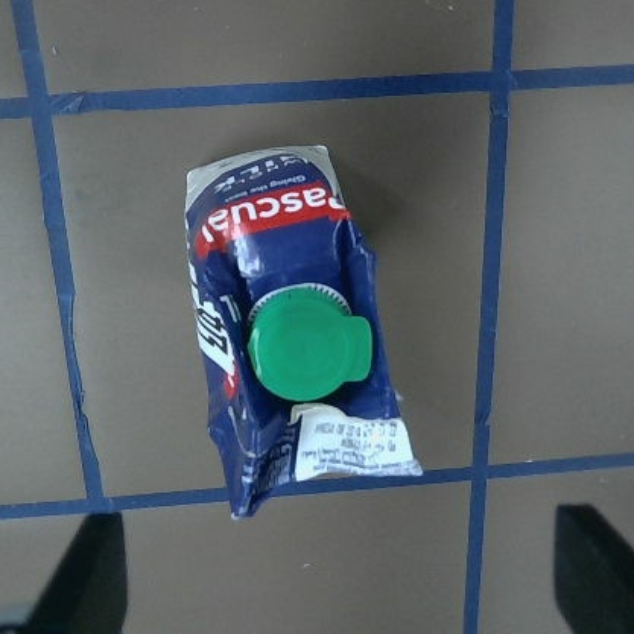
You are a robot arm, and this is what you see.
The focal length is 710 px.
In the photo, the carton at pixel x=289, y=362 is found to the left of the gripper.
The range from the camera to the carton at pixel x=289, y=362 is 7.9 inches.
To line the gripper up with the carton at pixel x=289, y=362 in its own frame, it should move 0.4 inches left and 1.0 inches up.
